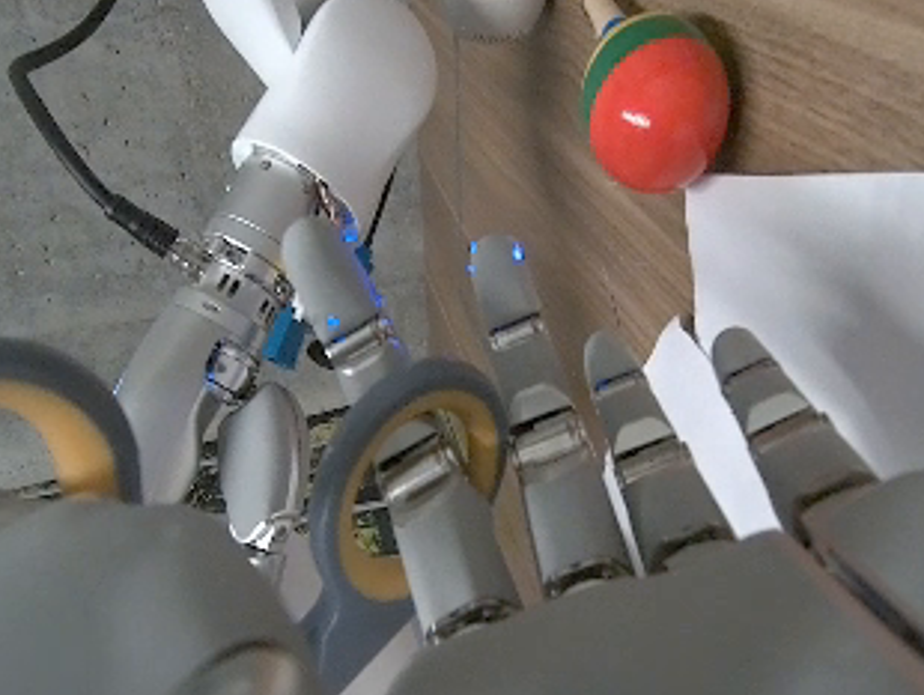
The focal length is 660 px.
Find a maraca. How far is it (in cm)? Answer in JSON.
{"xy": [654, 87], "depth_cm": 24.0}
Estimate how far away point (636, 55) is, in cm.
24.6
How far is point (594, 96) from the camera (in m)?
0.257
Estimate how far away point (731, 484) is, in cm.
29.1
